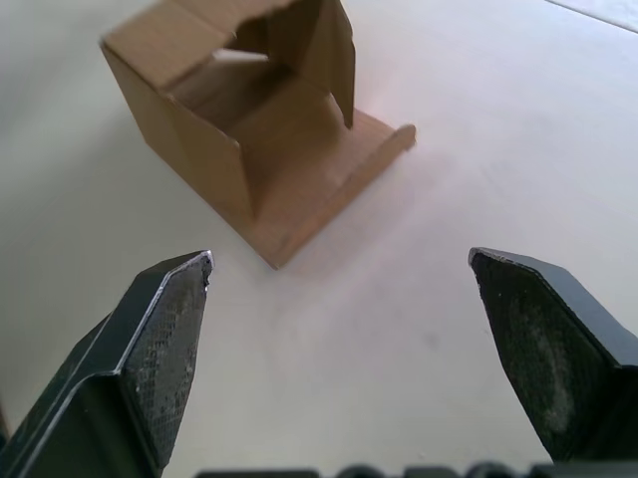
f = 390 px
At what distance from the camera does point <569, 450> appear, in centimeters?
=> 6.6
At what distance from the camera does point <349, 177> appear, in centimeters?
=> 19.0
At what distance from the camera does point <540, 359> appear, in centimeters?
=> 7.2
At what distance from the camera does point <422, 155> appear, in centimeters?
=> 20.1
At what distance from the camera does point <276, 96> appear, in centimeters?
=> 23.4
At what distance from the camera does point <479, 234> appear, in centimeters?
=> 17.3
